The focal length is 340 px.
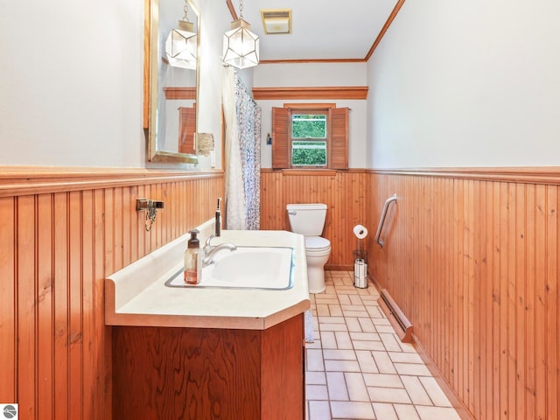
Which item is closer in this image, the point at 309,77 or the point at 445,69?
the point at 445,69

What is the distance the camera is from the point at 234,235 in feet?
6.95

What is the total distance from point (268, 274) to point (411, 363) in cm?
120

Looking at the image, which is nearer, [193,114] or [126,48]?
[126,48]

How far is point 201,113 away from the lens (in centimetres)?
198

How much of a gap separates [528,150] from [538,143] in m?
0.05

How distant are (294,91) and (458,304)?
309 centimetres

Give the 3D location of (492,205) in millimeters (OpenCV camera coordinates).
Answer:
(881, -20, 1422)

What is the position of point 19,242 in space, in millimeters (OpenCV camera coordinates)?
(-491, 62, 646)

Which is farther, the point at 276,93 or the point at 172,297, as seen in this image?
the point at 276,93

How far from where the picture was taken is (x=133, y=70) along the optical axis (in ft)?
3.65

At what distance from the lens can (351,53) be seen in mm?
3877

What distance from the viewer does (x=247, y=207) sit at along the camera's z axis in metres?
2.95

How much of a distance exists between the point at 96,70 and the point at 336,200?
3.39 m

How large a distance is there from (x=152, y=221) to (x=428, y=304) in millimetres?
1728

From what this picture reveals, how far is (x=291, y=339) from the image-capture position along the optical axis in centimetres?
102

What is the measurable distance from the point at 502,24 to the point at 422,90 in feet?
2.99

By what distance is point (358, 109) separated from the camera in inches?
161

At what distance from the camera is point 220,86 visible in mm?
2434

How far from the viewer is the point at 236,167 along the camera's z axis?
2631 mm

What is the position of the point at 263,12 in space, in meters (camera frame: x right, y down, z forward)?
(-0.14, -1.67, 2.91)

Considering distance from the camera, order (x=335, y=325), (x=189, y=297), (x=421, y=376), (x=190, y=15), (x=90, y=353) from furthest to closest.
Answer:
(x=335, y=325) > (x=421, y=376) > (x=190, y=15) > (x=189, y=297) > (x=90, y=353)

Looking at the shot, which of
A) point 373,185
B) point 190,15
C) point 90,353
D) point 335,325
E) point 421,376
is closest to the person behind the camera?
point 90,353
